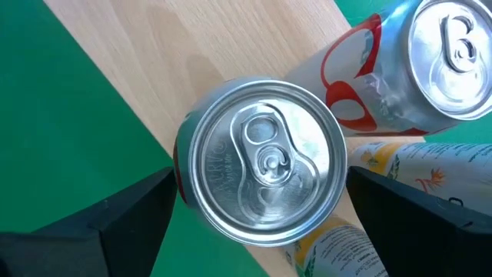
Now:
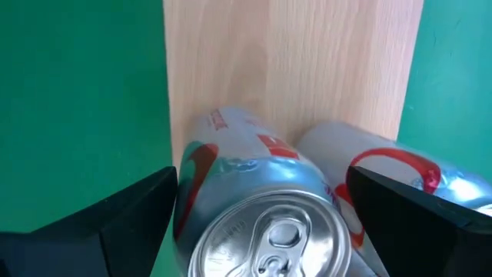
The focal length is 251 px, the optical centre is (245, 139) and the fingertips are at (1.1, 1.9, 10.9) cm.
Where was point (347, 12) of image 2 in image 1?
out of view
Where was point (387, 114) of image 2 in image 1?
[334, 29]
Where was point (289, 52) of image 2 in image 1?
[222, 44]
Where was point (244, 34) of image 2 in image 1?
[179, 54]
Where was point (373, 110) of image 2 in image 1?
[322, 35]
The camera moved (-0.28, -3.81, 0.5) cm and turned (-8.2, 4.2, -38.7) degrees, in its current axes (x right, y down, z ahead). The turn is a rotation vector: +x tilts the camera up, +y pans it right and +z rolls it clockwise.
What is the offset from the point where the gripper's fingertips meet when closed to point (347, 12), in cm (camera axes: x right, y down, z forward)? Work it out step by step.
Match in image 1: out of view, so can't triangulate
Depth ≈ 18.4 cm
Right of the camera ≈ 7.6 cm
Down from the camera ≈ -9.4 cm
Offset = (right, down, depth) − fingertips = (7.6, -9.4, 18.4) − (1.1, 1.9, 10.9) = (6.5, -11.3, 7.5) cm
Between the fingers? no
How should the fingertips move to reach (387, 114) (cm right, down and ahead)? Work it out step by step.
Match in image 1: (334, 29)
Lens distortion: small
Without the rotation = (334, 29) rotated by (8.2, -4.2, 38.7) degrees = (381, 69)
Parallax in y = 69 − 114 = -45 px
Pixels from centre = 69 − 139 = -70 px
Depth = (focal length × move down − pixels from centre × move ahead) / parallax = (251 × (-3.81) − (-70) × 0.5) / (-45) = (-956.31 − (-35)) / (-45) = -921.31 / (-45) = 20.5 cm
Right of the camera = (x − centre x) × depth / focal length = (387 − 245) × 20.5 / 251 = 11.6 cm
Down from the camera = (y − centre y) × depth / focal length = (114 − 139) × 20.5 / 251 = -2.0 cm
Offset = (right, down, depth) − fingertips = (11.6, -2.0, 20.5) − (1.1, 1.9, 10.9) = (10.5, -3.9, 9.6) cm
Between the fingers? no
